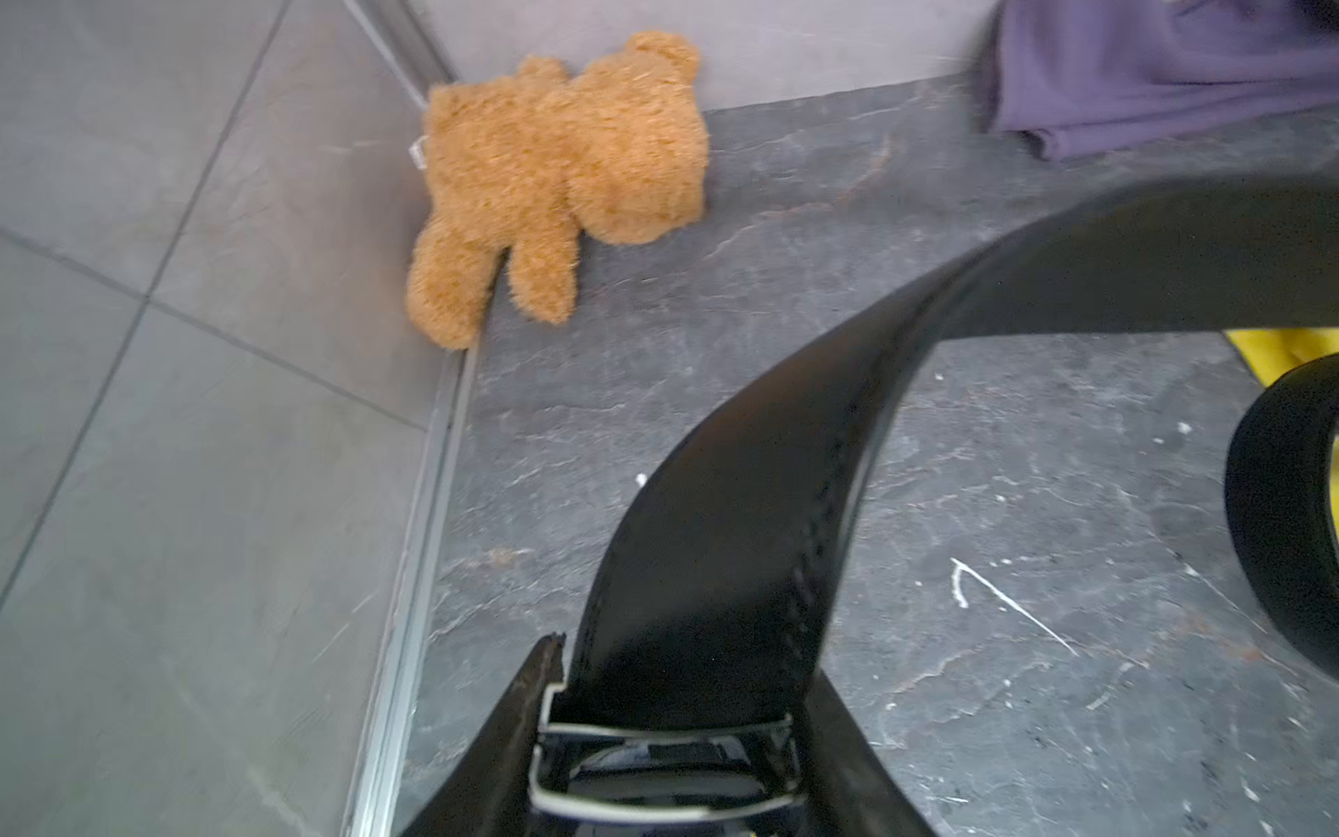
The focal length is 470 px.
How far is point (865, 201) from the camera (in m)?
0.37
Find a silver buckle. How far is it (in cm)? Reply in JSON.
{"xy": [551, 800], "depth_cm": 6.8}
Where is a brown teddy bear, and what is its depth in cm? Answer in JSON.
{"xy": [551, 155], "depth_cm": 32.9}
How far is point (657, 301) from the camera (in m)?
0.38
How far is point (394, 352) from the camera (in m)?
0.40
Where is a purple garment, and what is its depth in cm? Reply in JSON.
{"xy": [1113, 74], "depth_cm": 32.8}
